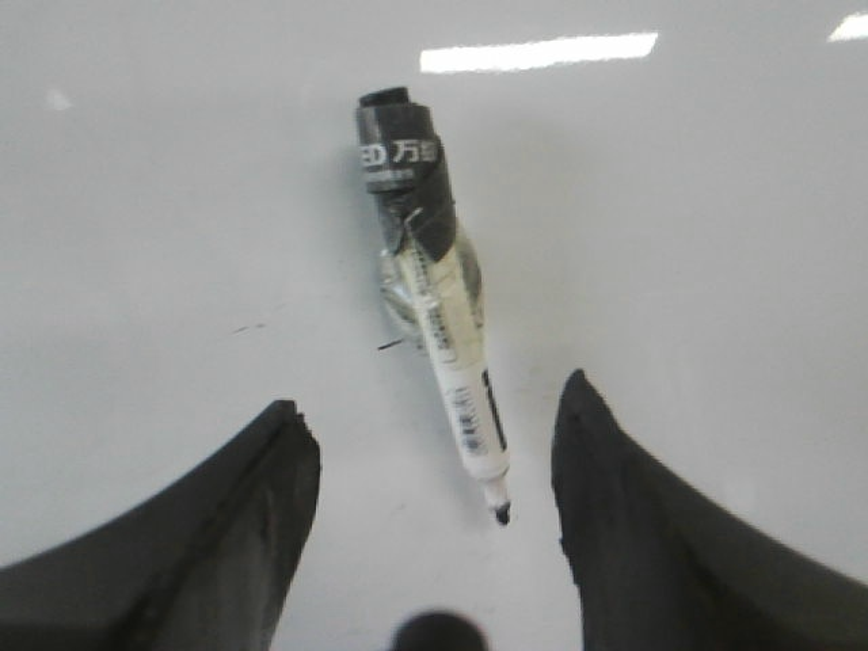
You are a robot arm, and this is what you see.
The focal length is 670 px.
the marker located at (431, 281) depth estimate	17.5 cm
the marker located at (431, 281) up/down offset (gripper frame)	up 1.5 cm
